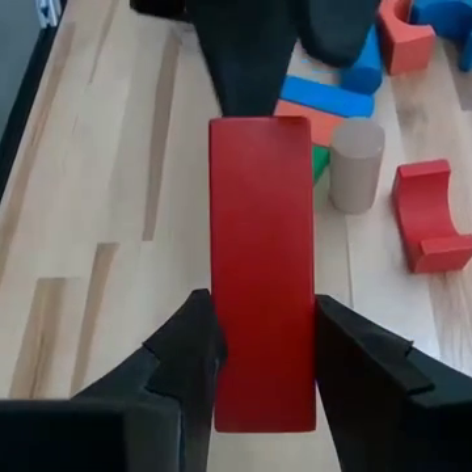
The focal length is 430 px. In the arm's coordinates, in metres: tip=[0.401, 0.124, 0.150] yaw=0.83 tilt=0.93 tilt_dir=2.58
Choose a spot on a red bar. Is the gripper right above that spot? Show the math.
Red bar: at (260, 146)
Spot straight below the gripper: (265, 310)
Offset right in the picture ≈ 0.005 m
Offset up in the picture ≈ 0.030 m
Picture right, in the arm's axes = (cos(yaw), sin(yaw)) = (cos(0.83), sin(0.83)) = (0.675, 0.738)
Picture up, in the arm's axes = (-sin(yaw), cos(yaw)) = (-0.738, 0.675)
Move = offset right × picture right + offset up × picture up = 0.005 × (0.675, 0.738) + 0.030 × (-0.738, 0.675) = (-0.019, 0.024) m
Goal = tip + move = (0.401, 0.124) + (-0.019, 0.024) = (0.382, 0.148) m
Length of the move = √((-0.019)² + 0.024²) = 0.031 m
Lined up (within 0.02 m)? 0.031 ≥ 0.02, so no
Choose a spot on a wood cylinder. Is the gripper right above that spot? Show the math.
Wood cylinder: at (358, 135)
Spot straight below the gripper: (265, 310)
Offset right in the picture ≈ 0.046 m
Offset up in the picture ≈ 0.132 m
Picture right, in the arm's axes = (cos(yaw), sin(yaw)) = (cos(0.83), sin(0.83)) = (0.675, 0.738)
Picture up, in the arm's axes = (-sin(yaw), cos(yaw)) = (-0.738, 0.675)
Move = offset right × picture right + offset up × picture up = 0.046 × (0.675, 0.738) + 0.132 × (-0.738, 0.675) = (-0.066, 0.123) m
Goal = tip + move = (0.401, 0.124) + (-0.066, 0.123) = (0.335, 0.247) m
Length of the move = √((-0.066)² + 0.123²) = 0.140 m
Lined up (within 0.02 m)? 0.140 ≥ 0.02, so no
